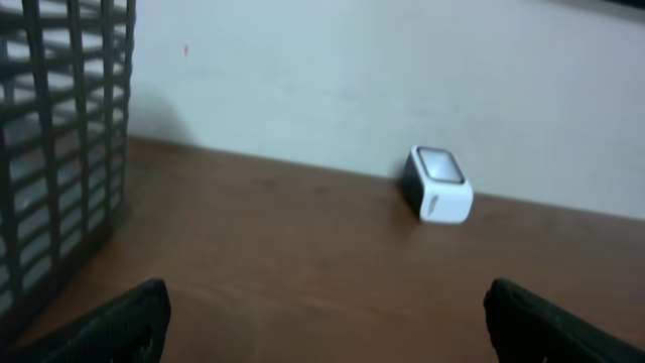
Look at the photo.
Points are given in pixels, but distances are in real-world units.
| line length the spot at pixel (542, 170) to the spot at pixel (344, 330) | 22.1 inches |
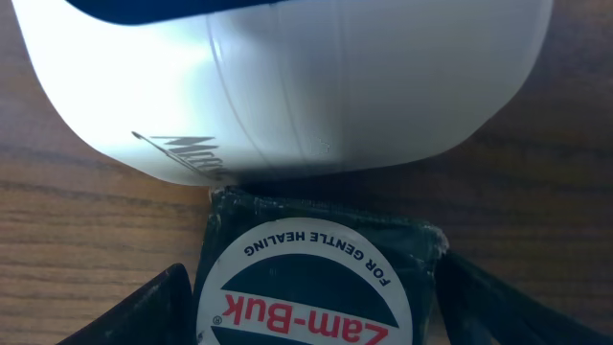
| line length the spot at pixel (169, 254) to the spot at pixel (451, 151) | 4.2 inches |
